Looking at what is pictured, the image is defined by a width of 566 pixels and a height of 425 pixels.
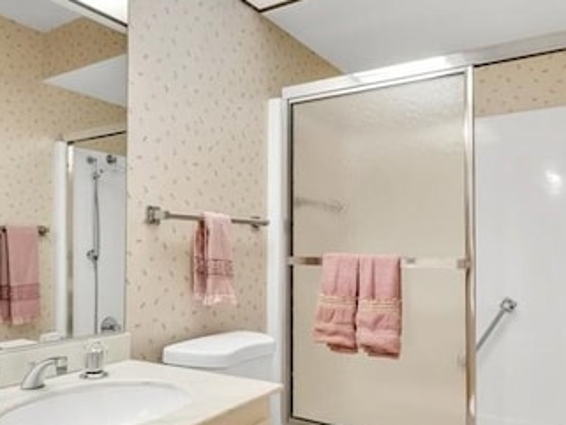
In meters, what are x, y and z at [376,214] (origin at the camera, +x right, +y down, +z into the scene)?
(0.38, 0.01, 2.13)

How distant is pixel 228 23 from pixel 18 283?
130 centimetres

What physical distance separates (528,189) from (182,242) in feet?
5.77

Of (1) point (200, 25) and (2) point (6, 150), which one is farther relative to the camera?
(1) point (200, 25)

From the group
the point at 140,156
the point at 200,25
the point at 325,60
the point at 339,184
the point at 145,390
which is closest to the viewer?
the point at 145,390

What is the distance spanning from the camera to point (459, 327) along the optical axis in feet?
7.12

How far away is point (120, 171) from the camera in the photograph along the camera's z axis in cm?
153

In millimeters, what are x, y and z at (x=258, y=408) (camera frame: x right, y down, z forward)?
(-57, 438, 1095)

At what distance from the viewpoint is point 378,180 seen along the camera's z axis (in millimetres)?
2146

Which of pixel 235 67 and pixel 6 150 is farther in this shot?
pixel 235 67

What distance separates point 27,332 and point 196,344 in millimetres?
572

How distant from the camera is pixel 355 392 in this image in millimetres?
2246

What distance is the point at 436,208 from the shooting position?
197cm

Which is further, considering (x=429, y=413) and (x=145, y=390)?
(x=429, y=413)

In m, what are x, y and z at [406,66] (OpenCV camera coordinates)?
(0.44, -0.53, 1.93)

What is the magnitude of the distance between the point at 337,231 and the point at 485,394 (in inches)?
46.2

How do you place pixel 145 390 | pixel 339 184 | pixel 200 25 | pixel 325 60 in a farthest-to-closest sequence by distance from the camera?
pixel 325 60 → pixel 339 184 → pixel 200 25 → pixel 145 390

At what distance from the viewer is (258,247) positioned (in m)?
2.14

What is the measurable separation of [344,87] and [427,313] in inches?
40.7

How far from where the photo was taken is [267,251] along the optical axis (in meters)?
2.17

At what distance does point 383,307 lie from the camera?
72.0 inches

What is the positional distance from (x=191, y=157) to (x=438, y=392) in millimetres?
1436

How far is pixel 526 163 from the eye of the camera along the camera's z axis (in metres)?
2.58
